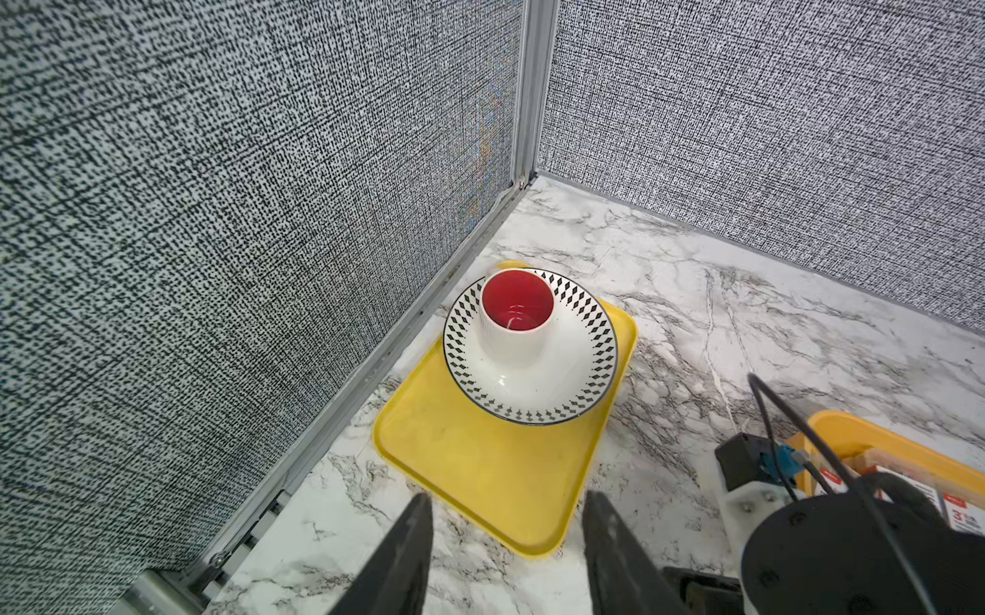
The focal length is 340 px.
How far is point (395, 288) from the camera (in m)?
0.471
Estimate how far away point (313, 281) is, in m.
0.338
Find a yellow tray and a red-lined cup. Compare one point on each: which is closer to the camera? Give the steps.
Yellow tray: pixel (508, 472), depth ~ 35.0 cm
Red-lined cup: pixel (517, 295), depth ~ 40.4 cm
Compare the depths: 35.0 < 40.4
Answer: yellow tray
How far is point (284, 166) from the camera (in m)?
0.271
